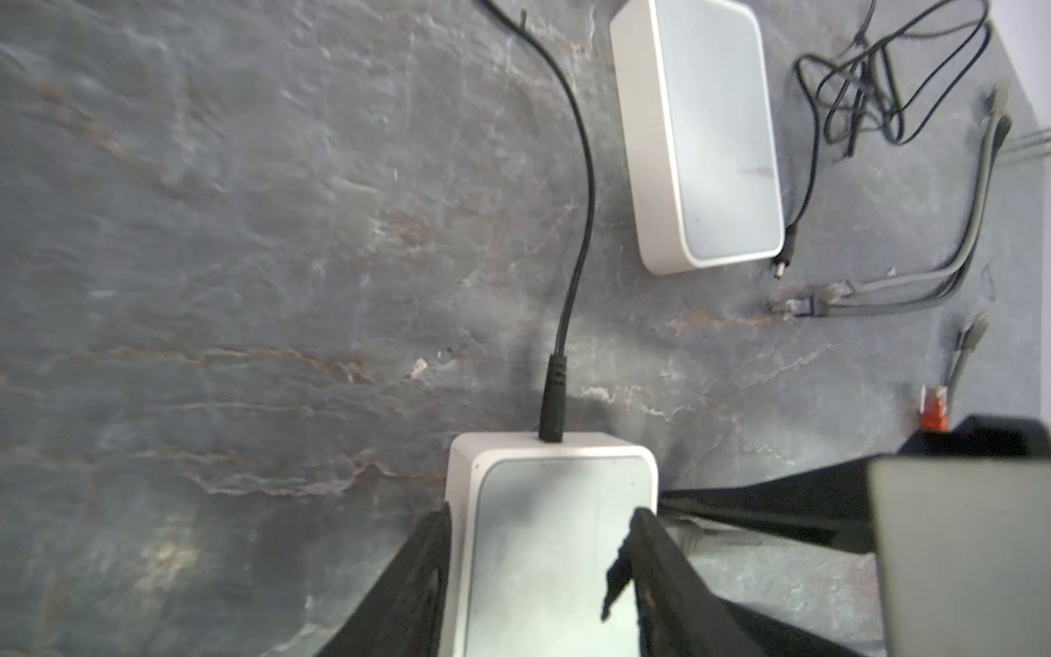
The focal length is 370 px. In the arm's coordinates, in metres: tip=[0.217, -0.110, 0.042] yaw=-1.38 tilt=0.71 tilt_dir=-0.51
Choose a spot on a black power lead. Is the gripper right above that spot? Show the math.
Black power lead: pixel (552, 407)
Going straight down, the gripper lands at: (508, 518)
Offset right in the image: about 0.020 m
Offset up in the image: about 0.027 m
Image right, in the arm's axes = (cos(yaw), sin(yaw)) = (cos(-1.38), sin(-1.38)) = (0.190, -0.982)
Image up, in the arm's axes = (-sin(yaw), cos(yaw)) = (0.982, 0.190)
Move = offset right * image right + offset up * image up = 0.020 * (0.190, -0.982) + 0.027 * (0.982, 0.190) = (0.030, -0.015) m
Target = tip + move = (0.217, -0.110) + (0.030, -0.015) = (0.247, -0.125) m
Length of the move = sqrt(0.030^2 + (-0.015)^2) = 0.034 m
Lined up (within 0.02 m)? 0.034 >= 0.02, so no
